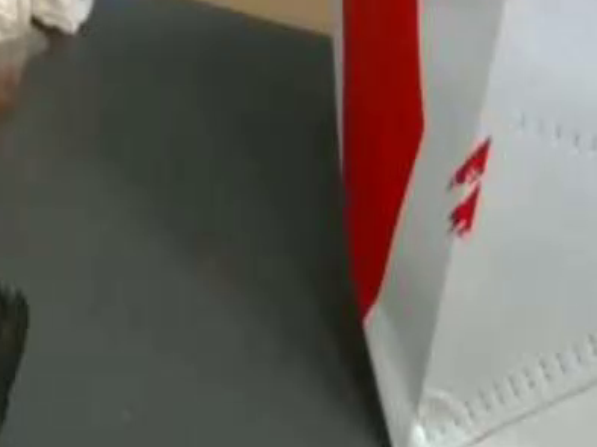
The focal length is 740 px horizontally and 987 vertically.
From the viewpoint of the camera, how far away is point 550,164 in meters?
0.21

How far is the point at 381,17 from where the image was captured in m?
0.24

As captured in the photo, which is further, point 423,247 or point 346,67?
point 346,67

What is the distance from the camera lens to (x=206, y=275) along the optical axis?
313 mm

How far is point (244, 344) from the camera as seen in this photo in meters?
0.28

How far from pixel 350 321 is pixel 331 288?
19mm

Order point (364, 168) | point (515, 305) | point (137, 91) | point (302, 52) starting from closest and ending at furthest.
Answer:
1. point (515, 305)
2. point (364, 168)
3. point (137, 91)
4. point (302, 52)

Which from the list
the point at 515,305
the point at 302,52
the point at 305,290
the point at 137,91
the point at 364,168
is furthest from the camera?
the point at 302,52

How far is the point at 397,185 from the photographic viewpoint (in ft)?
0.80

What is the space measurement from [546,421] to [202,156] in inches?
8.46

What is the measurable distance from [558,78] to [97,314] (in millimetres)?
175

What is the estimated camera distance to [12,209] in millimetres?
322

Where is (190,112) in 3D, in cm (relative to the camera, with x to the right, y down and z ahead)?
(-6.2, -4.6, 42.3)

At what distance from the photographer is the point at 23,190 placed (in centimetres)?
33.4

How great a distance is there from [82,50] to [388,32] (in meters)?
0.27

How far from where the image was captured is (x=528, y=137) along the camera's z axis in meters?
0.21

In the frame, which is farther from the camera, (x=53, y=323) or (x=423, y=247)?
(x=53, y=323)

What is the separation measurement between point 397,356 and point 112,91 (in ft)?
0.79

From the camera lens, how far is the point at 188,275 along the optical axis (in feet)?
1.02

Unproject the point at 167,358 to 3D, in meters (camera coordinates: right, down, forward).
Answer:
(-0.049, 0.038, 0.270)

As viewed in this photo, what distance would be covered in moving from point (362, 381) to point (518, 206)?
0.291 feet

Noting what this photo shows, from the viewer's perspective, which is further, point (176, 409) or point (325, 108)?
point (325, 108)

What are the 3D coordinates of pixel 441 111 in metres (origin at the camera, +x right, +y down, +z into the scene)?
(0.042, -0.025, 0.224)
